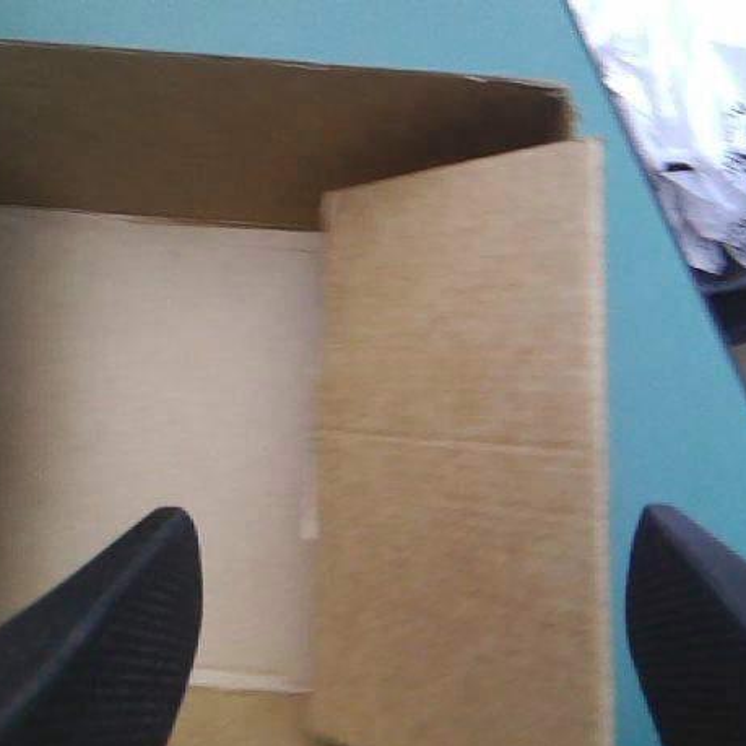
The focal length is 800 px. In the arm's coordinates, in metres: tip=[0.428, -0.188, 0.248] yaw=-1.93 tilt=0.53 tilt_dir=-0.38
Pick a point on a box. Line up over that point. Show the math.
Box: at (138, 264)
Spot straight below the gripper: (392, 518)
Offset right in the image ≈ -0.101 m
Offset up in the image ≈ 0.095 m
Image right, in the arm's axes = (cos(yaw), sin(yaw)) = (cos(-1.93), sin(-1.93)) = (-0.352, -0.936)
Image up, in the arm's axes = (-sin(yaw), cos(yaw)) = (0.936, -0.352)
Move = offset right × image right + offset up × image up = -0.101 × (-0.352, -0.936) + 0.095 × (0.936, -0.352) = (0.124, 0.061) m
Target = tip + move = (0.428, -0.188) + (0.124, 0.061) = (0.552, -0.127) m
Length of the move = √(0.124² + 0.061²) = 0.138 m
Lined up before the move (within 0.02 m)? 0.138 ≥ 0.02, so no
